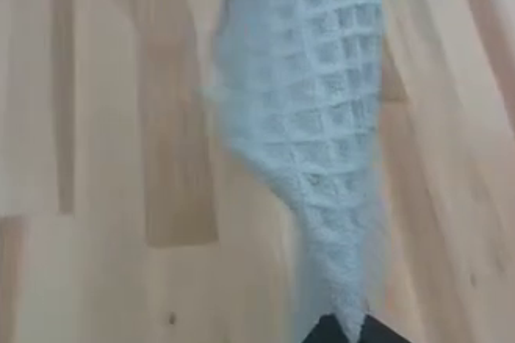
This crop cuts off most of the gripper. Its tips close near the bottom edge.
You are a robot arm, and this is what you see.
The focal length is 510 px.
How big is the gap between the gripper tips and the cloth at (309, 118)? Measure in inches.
2
